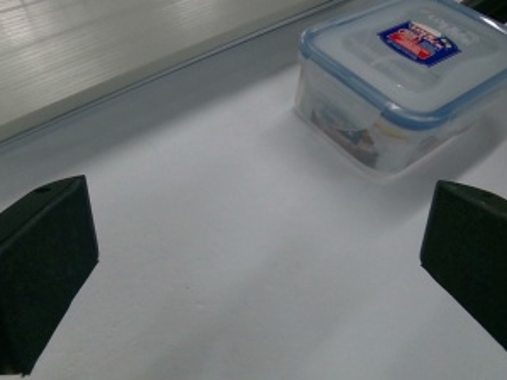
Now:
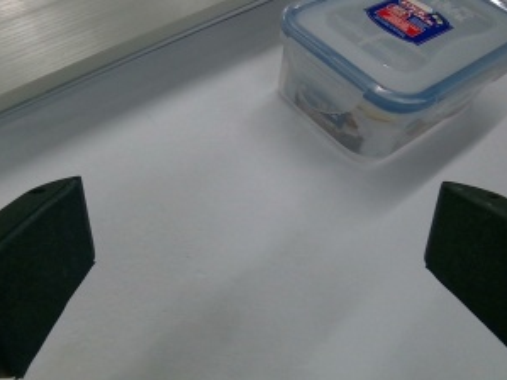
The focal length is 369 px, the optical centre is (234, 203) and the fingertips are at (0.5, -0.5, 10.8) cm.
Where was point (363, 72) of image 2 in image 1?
[380, 91]
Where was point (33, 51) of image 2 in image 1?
[38, 80]
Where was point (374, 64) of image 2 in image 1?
[389, 84]
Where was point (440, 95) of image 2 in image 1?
[452, 114]
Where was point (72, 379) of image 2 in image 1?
out of view
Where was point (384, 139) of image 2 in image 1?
[398, 155]
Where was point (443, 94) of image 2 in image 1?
[455, 112]
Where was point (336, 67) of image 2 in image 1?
[353, 86]
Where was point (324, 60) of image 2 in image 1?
[342, 80]
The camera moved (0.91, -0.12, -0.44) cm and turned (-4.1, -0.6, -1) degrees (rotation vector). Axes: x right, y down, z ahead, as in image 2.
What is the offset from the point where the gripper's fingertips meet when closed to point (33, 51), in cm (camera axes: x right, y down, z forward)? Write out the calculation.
Match in image 1: (38, 80)
Lens distortion: small, but the shift is too small to rely on once the turn is undone
Estimated depth ≈ 22.0 cm
Right of the camera ≈ -12.1 cm
Down from the camera ≈ -9.2 cm
From the fingertips = (right, down, depth) − fingertips = (-12.1, -9.2, 22.0) − (0.5, -0.5, 10.8) = (-12.6, -8.7, 11.2) cm
Would the fingertips close on that exact spot? no
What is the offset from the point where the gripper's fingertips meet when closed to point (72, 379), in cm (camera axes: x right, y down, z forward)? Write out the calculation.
Match in image 1: out of view, so can't triangulate
Estimated depth ≈ 13.6 cm
Right of the camera = (x − centre x) × depth ÷ focal length = (72 − 234) × 13.6 ÷ 369 = -6.0 cm
Down from the camera = (y − centre y) × depth ÷ focal length = (379 − 203) × 13.6 ÷ 369 = 6.5 cm
From the fingertips = (right, down, depth) − fingertips = (-6.0, 6.5, 13.6) − (0.5, -0.5, 10.8) = (-6.5, 7.0, 2.8) cm
Would the fingertips close on that exact spot? no
